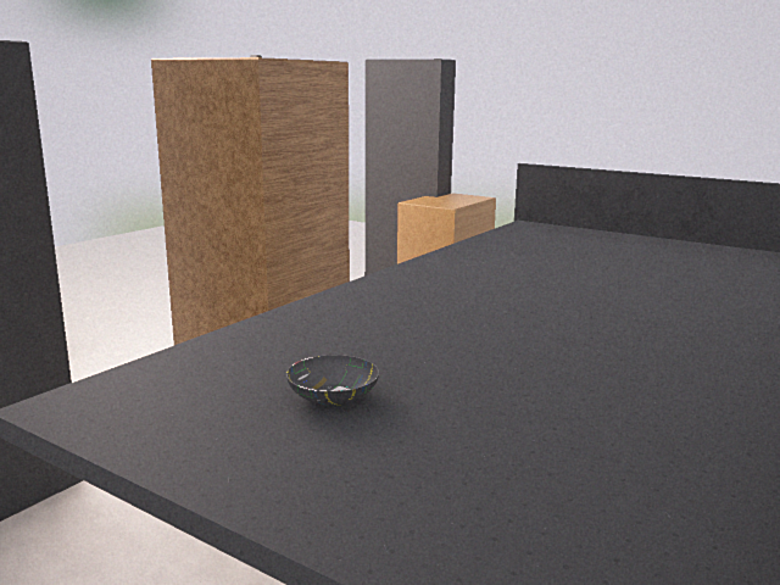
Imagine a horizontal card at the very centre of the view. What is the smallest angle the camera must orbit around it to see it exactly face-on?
73 degrees
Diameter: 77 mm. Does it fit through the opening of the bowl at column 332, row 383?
Yep
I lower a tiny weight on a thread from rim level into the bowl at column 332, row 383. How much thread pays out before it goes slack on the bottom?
33 mm
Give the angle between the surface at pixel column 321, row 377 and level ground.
37 degrees
